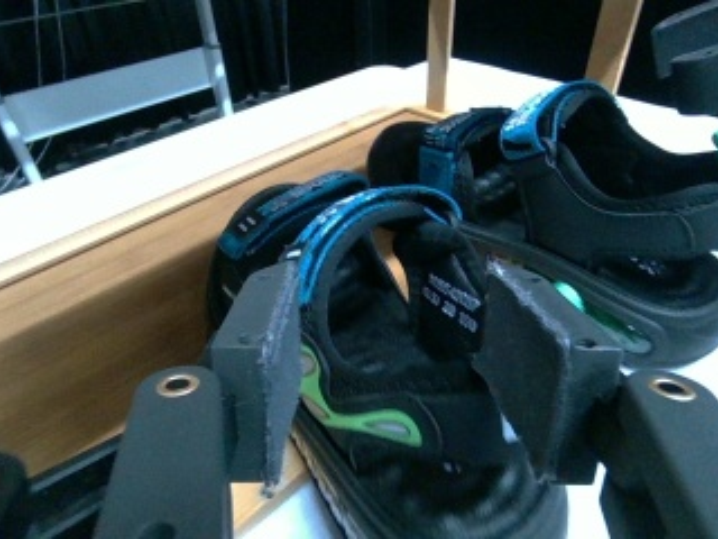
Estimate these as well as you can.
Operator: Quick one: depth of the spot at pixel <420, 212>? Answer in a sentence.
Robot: It's about 163 mm away.
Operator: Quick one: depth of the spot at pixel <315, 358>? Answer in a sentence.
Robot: It's about 132 mm away.
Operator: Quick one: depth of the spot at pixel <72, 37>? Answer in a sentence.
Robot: It's about 1807 mm away.
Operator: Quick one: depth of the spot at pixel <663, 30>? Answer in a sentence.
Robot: It's about 217 mm away.
